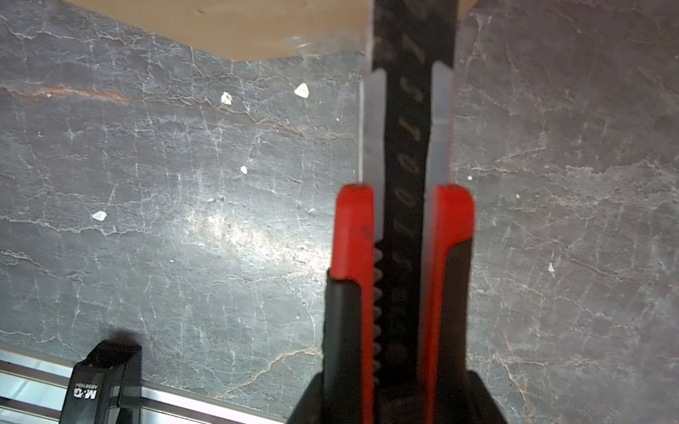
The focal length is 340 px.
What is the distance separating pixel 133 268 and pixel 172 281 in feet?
0.09

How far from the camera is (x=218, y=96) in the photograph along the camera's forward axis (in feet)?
0.75

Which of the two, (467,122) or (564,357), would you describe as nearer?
(467,122)

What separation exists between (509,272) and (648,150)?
12.9 cm

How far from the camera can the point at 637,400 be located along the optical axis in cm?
26.5

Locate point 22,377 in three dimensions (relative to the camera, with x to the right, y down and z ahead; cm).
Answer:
(-23.1, 11.5, 29.5)

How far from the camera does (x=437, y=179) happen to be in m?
0.07

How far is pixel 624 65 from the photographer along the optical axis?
7.88 inches

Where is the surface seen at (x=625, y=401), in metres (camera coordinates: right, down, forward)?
(0.249, 0.155, 0.266)

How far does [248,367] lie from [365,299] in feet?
0.81

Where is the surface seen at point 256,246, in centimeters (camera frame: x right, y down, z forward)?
(-5.6, 2.3, 25.4)

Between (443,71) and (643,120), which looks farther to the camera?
(643,120)

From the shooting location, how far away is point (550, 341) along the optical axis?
25.7cm

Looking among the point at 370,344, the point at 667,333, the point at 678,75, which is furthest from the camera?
the point at 667,333

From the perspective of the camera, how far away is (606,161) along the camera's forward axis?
21.7 centimetres

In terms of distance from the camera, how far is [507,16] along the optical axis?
200mm

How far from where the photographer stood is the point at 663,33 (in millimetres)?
193

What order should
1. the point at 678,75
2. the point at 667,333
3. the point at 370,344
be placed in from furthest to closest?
the point at 667,333 > the point at 678,75 > the point at 370,344

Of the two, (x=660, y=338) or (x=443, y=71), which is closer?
(x=443, y=71)

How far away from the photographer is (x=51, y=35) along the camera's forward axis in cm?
22.9

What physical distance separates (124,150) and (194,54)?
0.08 meters

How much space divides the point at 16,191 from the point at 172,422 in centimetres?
19.2
